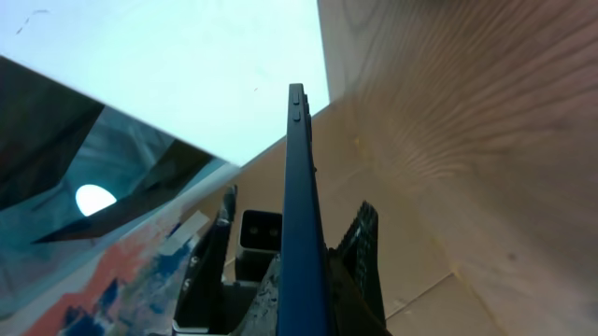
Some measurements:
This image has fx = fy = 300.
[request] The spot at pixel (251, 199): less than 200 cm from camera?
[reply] yes
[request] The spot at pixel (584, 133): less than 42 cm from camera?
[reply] yes
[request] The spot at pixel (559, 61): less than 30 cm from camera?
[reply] yes
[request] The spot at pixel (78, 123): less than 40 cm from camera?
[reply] no
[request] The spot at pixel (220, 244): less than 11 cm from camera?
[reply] no
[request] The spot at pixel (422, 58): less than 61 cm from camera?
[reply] yes
